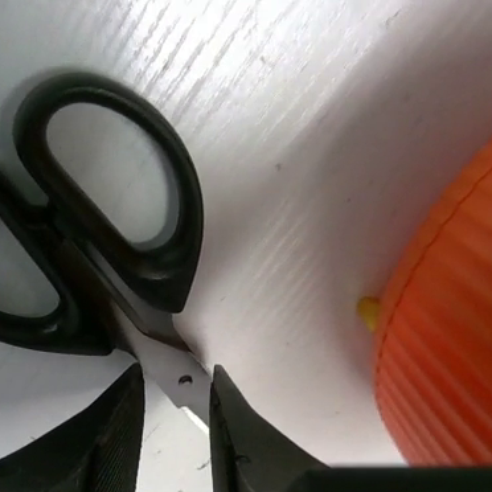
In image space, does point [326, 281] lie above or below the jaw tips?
In the image, point [326, 281] is above the jaw tips.

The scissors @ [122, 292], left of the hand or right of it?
Confirmed: left.

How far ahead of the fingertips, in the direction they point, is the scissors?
Still 5 millimeters.

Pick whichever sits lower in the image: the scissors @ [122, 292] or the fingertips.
The fingertips are lower in the image.

